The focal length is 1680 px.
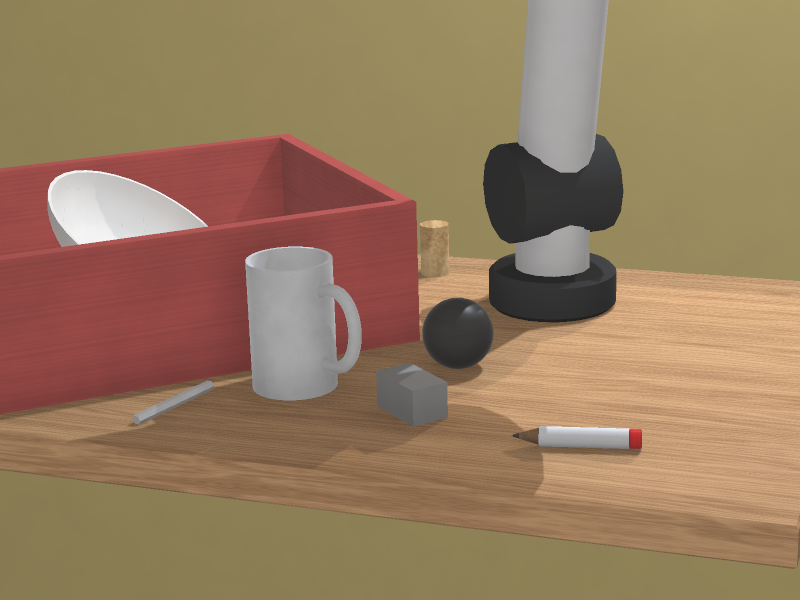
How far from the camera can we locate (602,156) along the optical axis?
1.435 metres

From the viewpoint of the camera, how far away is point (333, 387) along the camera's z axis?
4.274ft

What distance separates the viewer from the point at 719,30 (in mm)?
1767

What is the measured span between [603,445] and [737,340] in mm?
260

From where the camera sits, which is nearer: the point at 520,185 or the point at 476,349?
the point at 476,349

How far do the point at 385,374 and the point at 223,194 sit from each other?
0.420 metres

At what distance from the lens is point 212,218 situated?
5.283 ft

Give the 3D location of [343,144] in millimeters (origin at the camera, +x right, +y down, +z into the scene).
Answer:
(-65, -180, 1948)

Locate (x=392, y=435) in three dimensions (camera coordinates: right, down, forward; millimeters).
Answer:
(-5, 98, 1213)

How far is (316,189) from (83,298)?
330 millimetres

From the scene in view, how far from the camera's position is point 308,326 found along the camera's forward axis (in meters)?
1.270

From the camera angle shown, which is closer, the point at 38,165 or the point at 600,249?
the point at 38,165

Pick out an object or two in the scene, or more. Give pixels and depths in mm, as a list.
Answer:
- marker (583, 437): 1174 mm
- ball (457, 333): 1307 mm

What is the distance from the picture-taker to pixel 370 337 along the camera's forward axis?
54.60 inches

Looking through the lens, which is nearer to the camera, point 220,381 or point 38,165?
point 220,381

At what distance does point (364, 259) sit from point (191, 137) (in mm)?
701

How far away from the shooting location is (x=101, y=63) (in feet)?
6.631

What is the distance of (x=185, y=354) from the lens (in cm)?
132.4
